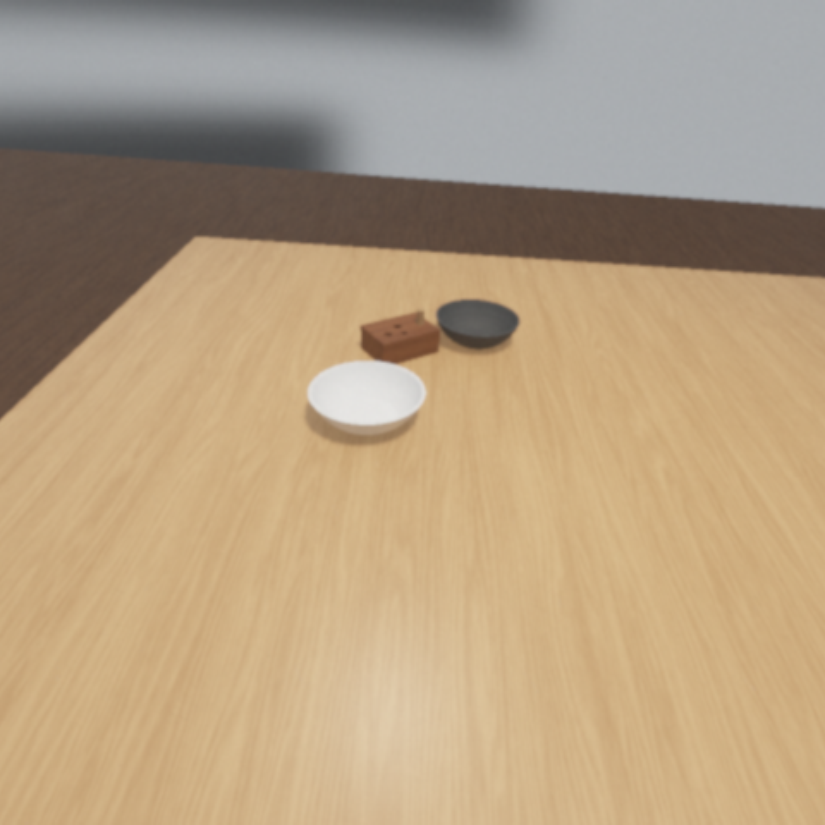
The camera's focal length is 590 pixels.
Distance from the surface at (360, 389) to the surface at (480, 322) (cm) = 23.5
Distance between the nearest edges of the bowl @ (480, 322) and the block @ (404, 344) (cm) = 0.7
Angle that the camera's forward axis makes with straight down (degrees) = 55
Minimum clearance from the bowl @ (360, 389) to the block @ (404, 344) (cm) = 4.6
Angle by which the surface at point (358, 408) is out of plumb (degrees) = 89
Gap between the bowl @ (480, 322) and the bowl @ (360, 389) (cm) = 11.1
